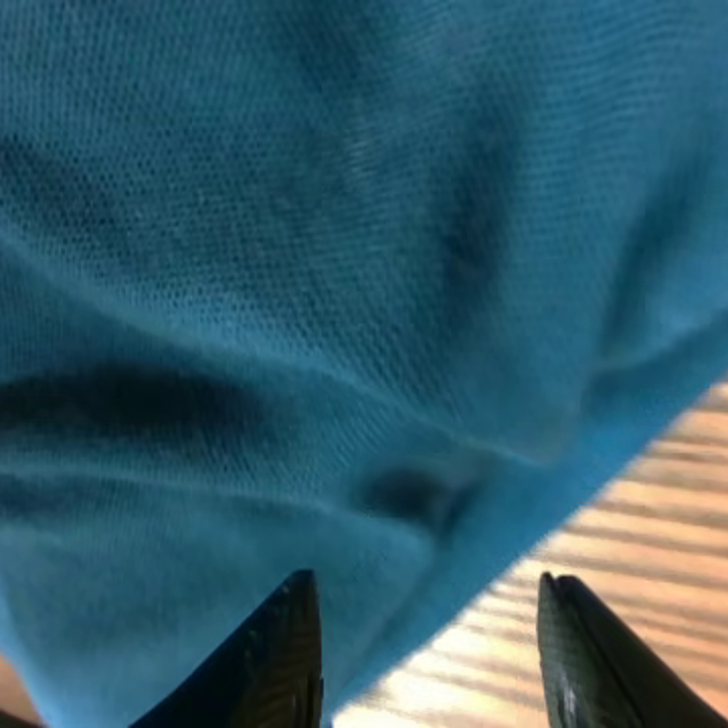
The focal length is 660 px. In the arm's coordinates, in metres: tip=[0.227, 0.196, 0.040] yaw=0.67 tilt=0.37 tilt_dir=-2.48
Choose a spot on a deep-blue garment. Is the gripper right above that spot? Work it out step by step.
Deep-blue garment: at (286, 271)
Spot straight below the gripper: (517, 467)
Offset right in the image: about -0.037 m
Offset up in the image: about 0.040 m
Image right, in the arm's axes = (cos(yaw), sin(yaw)) = (cos(0.67), sin(0.67)) = (0.784, 0.621)
Image up, in the arm's axes = (-sin(yaw), cos(yaw)) = (-0.621, 0.784)
Move = offset right * image right + offset up * image up = -0.037 * (0.784, 0.621) + 0.040 * (-0.621, 0.784) = (-0.054, 0.008) m
Goal = tip + move = (0.227, 0.196) + (-0.054, 0.008) = (0.173, 0.204) m
Distance to move = sqrt((-0.054)^2 + 0.008^2) = 0.055 m
Lined up (within 0.02 m)? 0.055 >= 0.02, so no
